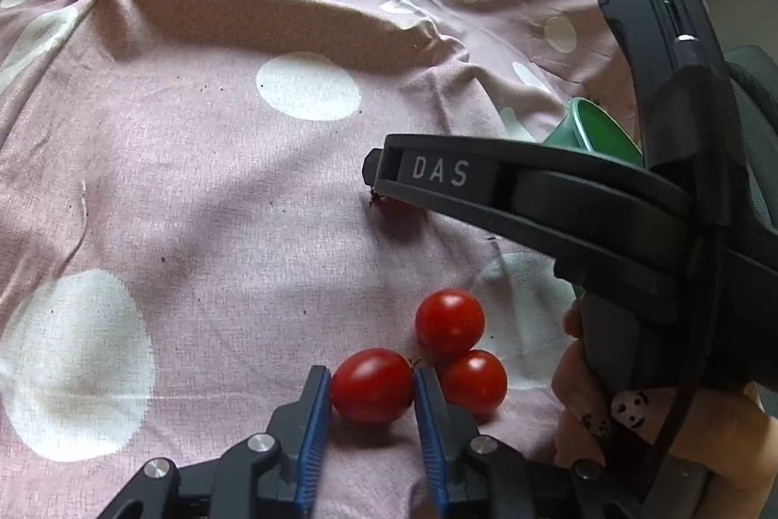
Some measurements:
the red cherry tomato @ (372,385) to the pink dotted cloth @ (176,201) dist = 10.5 cm
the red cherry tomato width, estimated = 2.7 cm
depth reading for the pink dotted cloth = 12.4 cm
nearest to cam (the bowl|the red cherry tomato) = the red cherry tomato
